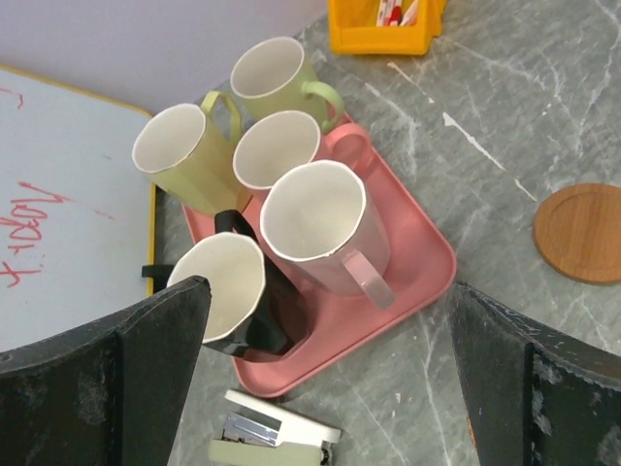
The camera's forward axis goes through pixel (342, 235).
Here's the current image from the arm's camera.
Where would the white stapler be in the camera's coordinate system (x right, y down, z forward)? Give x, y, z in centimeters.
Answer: (-6.8, 16.5, 33.1)
